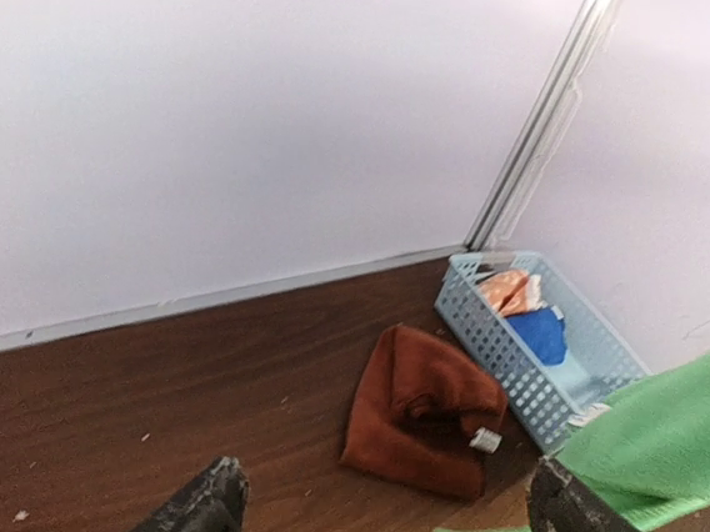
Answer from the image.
Measured from the camera, the surface at 463,133 sits behind the rust-red towel seen at 420,411 by 7.1 inches.
The camera sees the surface at 558,185 at a depth of 26.0 inches.
Looking at the surface at 193,207 and the surface at 215,295, the one further back is the surface at 215,295.
Between the rust-red towel seen at 420,411 and the surface at 463,133, the distance is 15.7 inches.
